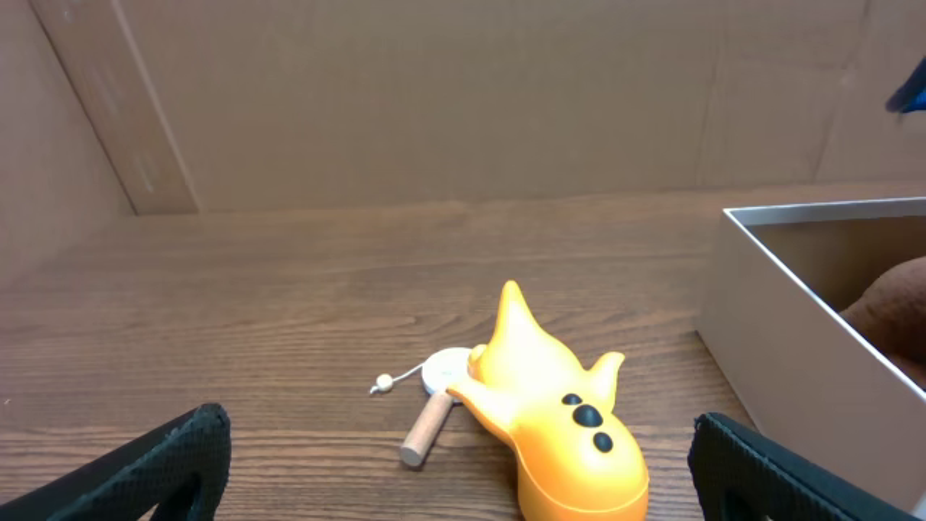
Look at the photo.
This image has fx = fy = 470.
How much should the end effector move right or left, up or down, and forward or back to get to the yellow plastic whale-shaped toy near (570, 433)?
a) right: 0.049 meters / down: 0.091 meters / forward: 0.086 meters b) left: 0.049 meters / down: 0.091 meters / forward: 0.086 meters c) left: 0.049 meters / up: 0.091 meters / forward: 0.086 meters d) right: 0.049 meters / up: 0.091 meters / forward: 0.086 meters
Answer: a
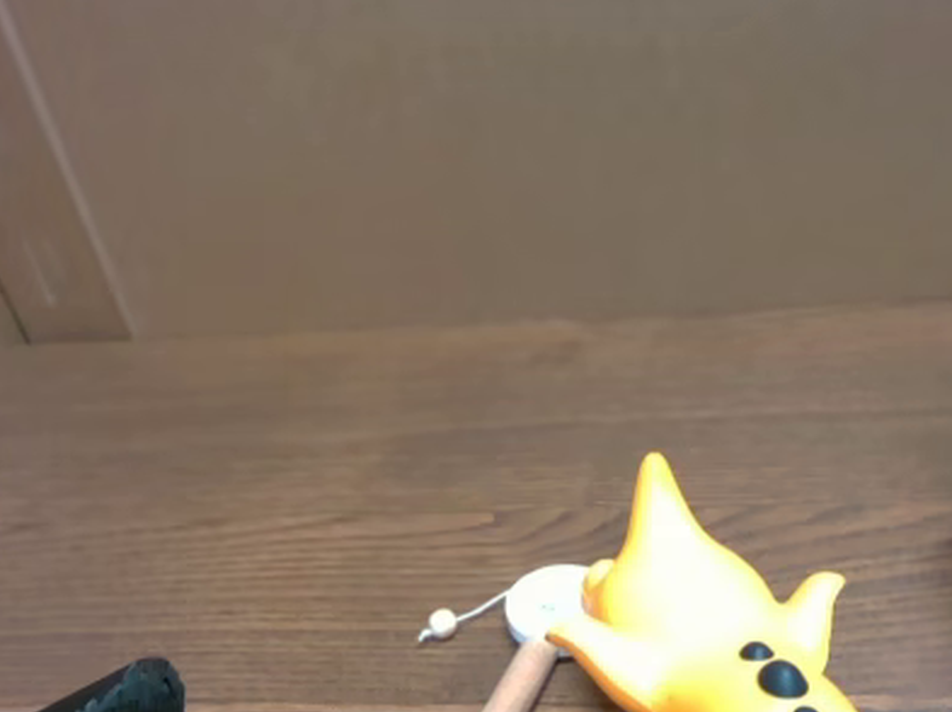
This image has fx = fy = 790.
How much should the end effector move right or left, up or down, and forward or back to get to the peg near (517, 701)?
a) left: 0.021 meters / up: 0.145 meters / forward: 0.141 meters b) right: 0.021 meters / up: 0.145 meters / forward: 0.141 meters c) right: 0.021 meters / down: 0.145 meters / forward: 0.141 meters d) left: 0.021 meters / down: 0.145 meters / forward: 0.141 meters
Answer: d
